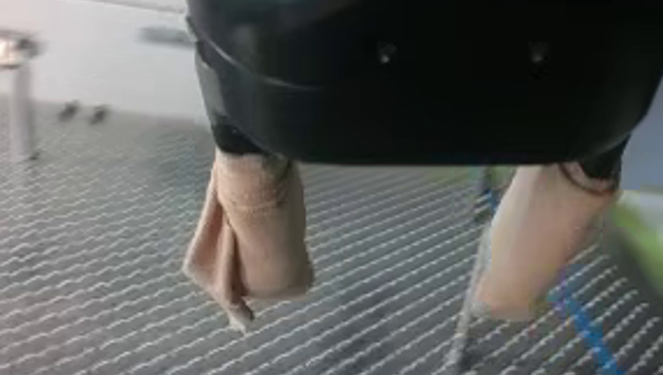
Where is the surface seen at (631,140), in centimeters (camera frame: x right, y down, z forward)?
(41.8, -6.6, 97.2)

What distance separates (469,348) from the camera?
462 millimetres

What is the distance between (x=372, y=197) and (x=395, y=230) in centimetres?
6.9

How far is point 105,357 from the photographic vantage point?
0.404 meters

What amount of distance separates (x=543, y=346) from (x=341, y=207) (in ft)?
0.774

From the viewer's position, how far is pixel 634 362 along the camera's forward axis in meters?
0.475

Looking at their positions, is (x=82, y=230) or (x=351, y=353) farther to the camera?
(x=82, y=230)

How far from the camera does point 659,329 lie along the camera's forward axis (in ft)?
1.712

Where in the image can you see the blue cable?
[608, 369]

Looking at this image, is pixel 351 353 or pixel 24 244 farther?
pixel 24 244

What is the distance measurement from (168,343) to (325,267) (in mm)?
150

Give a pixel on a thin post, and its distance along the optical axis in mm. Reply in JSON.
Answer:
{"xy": [464, 318], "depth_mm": 437}

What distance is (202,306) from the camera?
1.518ft

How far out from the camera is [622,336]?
0.505m

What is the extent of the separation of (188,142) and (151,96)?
50.6 cm

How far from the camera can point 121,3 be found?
1.146 metres

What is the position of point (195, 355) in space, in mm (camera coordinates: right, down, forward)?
(-80, 100, 417)

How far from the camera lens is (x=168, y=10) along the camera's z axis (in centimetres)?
115.4

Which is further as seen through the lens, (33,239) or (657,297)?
(657,297)
